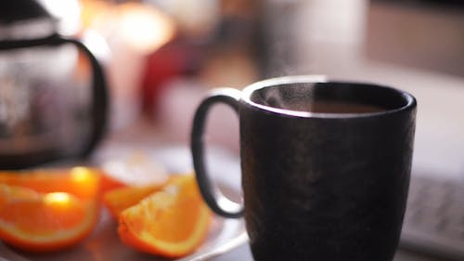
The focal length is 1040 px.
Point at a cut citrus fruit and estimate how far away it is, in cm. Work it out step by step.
Position in the image: (167, 220)
Endpoints: (122, 241), (204, 202)
Size in the image = √((204 − 122)² + (241 − 202)²) = 91 px
True size ≈ 5.0 cm
Distance = focal length × true size / size in the image = 1040 × 5.0 / 91 = 57.1 cm
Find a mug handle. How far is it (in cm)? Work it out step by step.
Position in the image: (199, 153)
Endpoints: (211, 92), (214, 212)
Size in the image = √((214 − 211)² + (212 − 92)²) = 120 px
True size ≈ 6.6 cm
Distance = focal length × true size / size in the image = 1040 × 6.6 / 120 = 57.2 cm
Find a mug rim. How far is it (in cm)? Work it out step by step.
Position in the image: (320, 80)
Endpoints: (242, 93), (415, 104)
Size in the image = √((415 − 242)² + (104 − 93)²) = 173 px
True size ≈ 9.0 cm
Distance = focal length × true size / size in the image = 1040 × 9.0 / 173 = 54.1 cm
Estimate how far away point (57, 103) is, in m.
0.767
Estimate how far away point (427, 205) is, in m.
0.655
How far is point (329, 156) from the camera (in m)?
0.494
